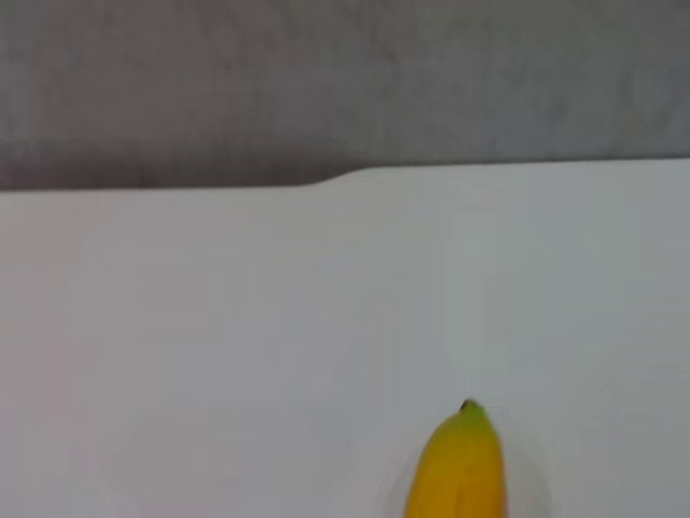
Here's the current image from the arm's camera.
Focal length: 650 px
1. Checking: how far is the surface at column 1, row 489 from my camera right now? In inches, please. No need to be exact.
13 inches
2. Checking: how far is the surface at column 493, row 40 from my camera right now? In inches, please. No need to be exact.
16 inches
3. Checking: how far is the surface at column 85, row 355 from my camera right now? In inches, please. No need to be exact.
15 inches
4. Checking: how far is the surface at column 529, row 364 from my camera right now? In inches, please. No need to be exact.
14 inches
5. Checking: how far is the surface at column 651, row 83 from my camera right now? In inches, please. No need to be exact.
16 inches
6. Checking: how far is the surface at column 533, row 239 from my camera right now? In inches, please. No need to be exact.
16 inches
